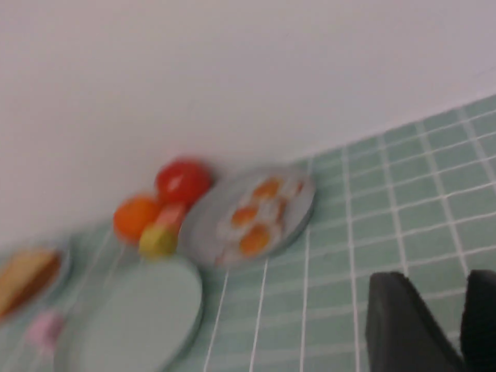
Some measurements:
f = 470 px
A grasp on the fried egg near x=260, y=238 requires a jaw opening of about 0.054 m.
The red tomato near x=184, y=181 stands 0.066 m high.
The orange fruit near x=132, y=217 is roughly 0.069 m across.
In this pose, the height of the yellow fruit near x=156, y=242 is 0.034 m.
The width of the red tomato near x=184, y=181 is 0.076 m.
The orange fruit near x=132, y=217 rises 0.056 m from the tabletop.
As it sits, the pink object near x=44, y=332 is 0.037 m tall.
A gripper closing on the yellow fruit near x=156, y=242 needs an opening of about 0.048 m.
